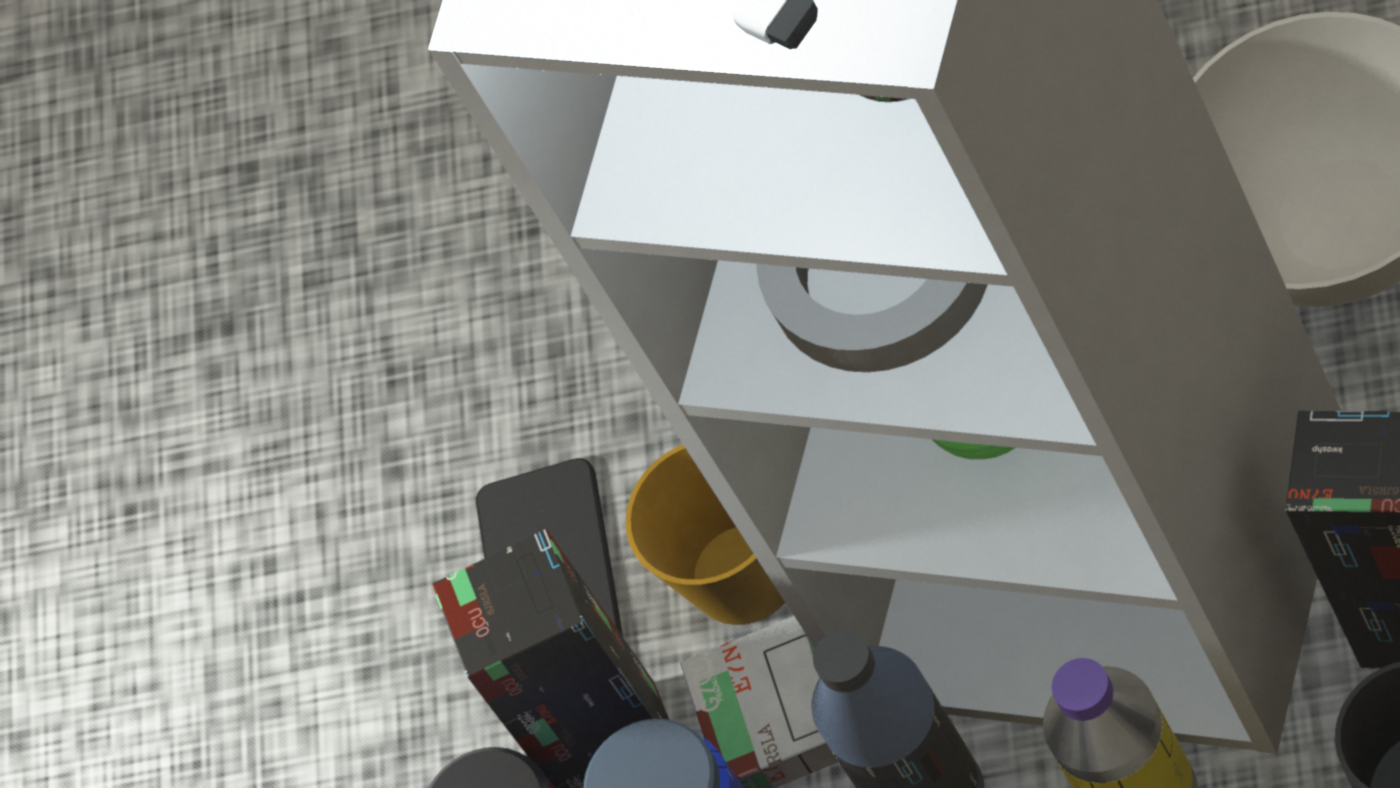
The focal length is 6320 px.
the depth at the plug seen at (776, 20)? Don't use digits. Two hundred eighty centimetres.
In this picture, how far from the camera is the box seen at (760, 705)? Don't use digits. Three hundred forty-six centimetres.
The box seen at (760, 705) to the spot at (843, 713), how far? Don't use digits. Sixteen centimetres.
I want to know how far the bottle seen at (886, 719) is from the camera. Don't use digits. Three hundred thirty centimetres.
Farther one, the spot at (641, 19) or the spot at (843, 713)? The spot at (843, 713).
Distance of the spot at (1200, 217) from the lens? Don't use digits. Three hundred sixteen centimetres.
What's the distance from my viewpoint to the spot at (259, 597)? Don't use digits. Three hundred sixty-one centimetres.
does the camera sit more than 200 centimetres from the spot at (953, 466)
Reply YES or NO. YES.
